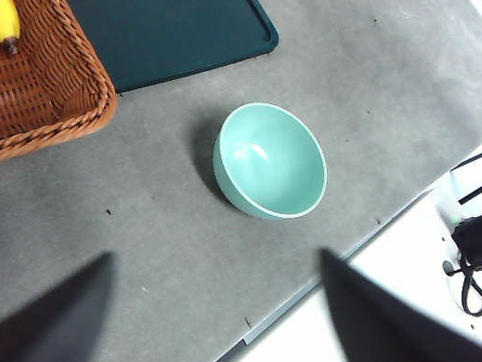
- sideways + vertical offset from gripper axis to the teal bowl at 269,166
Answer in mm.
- right: 57 mm, down: 99 mm
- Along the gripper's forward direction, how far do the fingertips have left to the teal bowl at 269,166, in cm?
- 32.9 cm
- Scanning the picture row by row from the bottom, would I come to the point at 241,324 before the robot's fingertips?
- yes
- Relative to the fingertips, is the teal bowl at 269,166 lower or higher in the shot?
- higher
